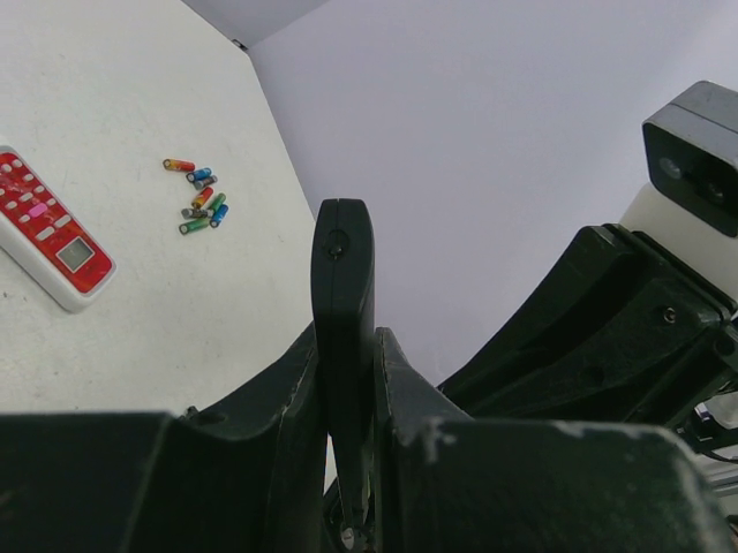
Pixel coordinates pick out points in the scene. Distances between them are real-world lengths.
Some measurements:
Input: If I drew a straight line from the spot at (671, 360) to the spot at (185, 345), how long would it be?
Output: Approximately 35.7 cm
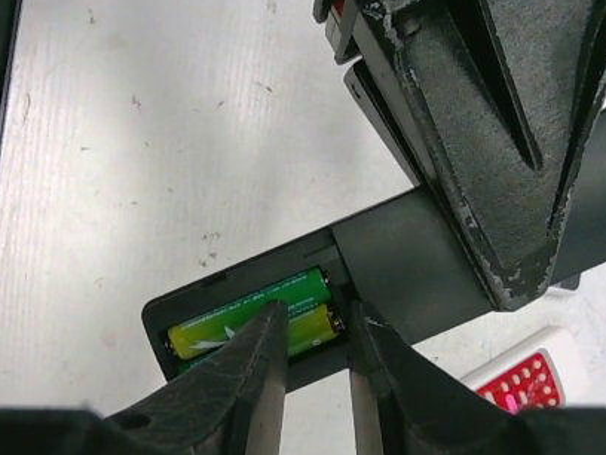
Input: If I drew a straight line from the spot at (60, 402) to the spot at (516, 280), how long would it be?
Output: Approximately 26.7 cm
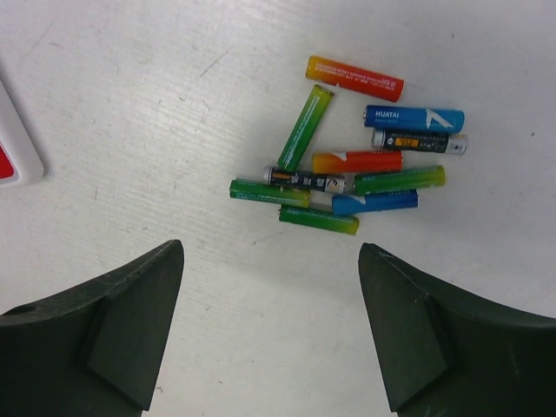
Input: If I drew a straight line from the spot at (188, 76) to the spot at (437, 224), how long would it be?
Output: Approximately 15.1 cm
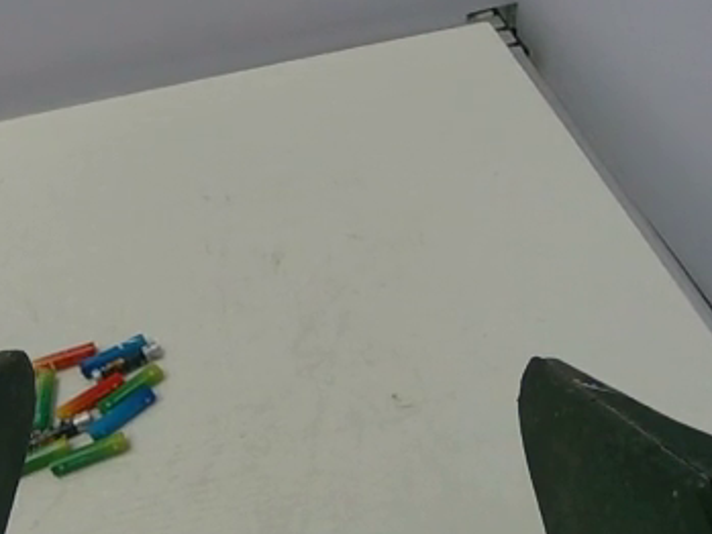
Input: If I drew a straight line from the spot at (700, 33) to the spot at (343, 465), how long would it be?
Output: Approximately 32.6 cm
